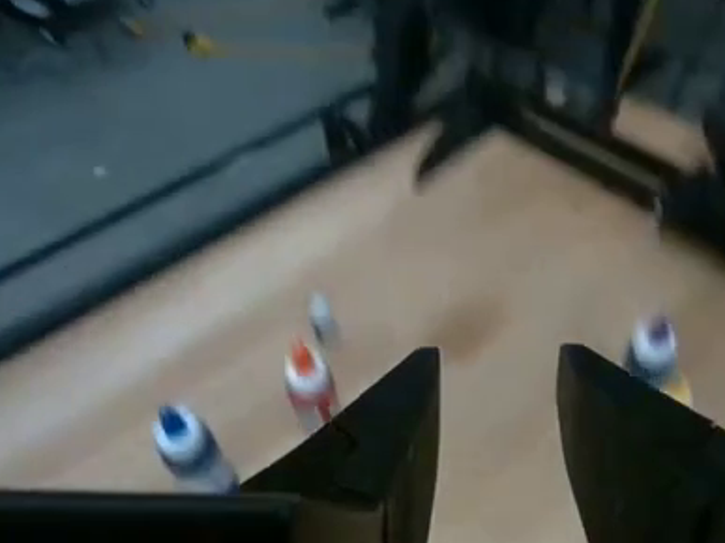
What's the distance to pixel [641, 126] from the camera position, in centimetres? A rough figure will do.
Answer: 75
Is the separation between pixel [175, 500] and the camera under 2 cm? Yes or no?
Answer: no
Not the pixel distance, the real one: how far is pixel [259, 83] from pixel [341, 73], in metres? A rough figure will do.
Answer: 0.36
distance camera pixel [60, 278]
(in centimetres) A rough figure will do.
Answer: 195
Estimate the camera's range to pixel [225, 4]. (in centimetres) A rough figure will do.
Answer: 328
